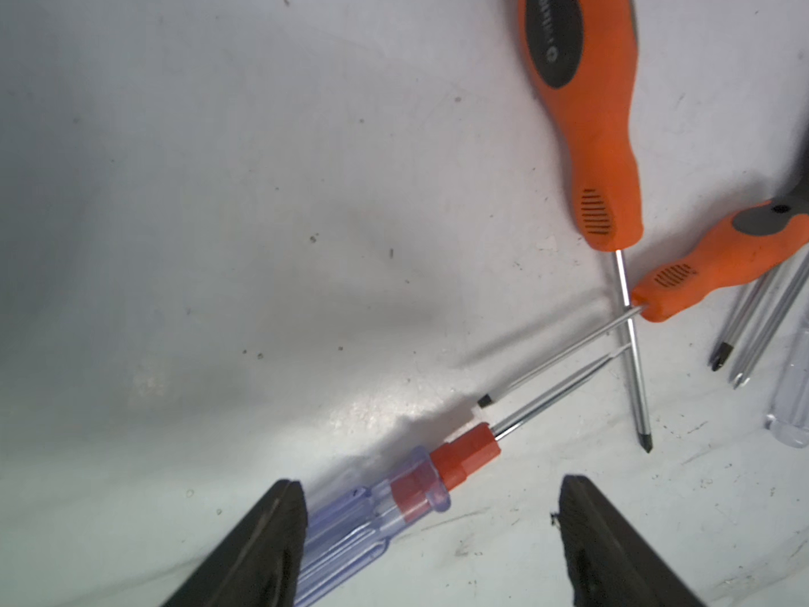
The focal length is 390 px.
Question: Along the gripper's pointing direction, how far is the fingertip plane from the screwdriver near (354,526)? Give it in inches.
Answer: 0.5 inches

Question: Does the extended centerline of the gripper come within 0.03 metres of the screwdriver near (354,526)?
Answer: No

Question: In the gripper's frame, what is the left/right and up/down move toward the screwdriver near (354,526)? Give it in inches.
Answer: Left 0.8 inches; down 1.4 inches

